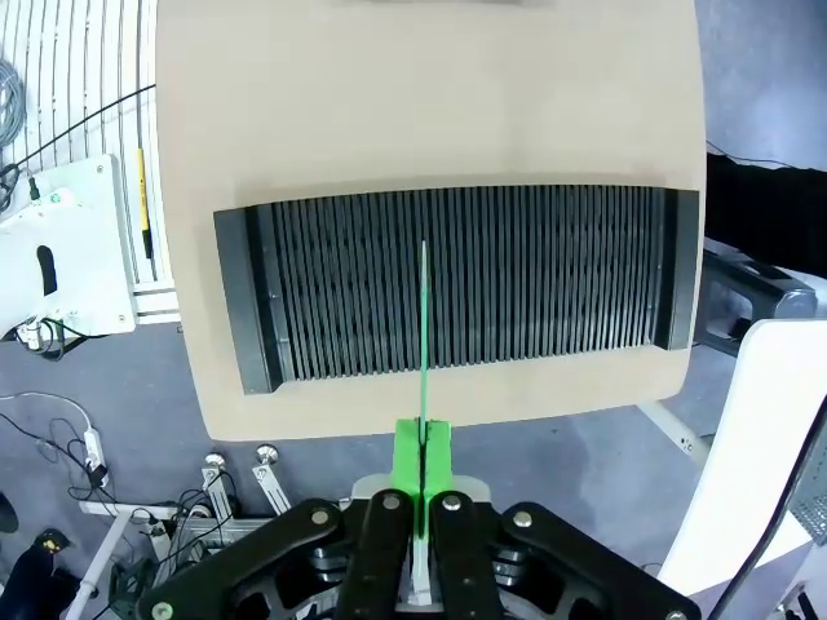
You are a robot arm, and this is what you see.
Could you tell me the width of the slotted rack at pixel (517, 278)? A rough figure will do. approximately 7 inches
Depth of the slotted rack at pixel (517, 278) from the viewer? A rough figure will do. approximately 18 inches
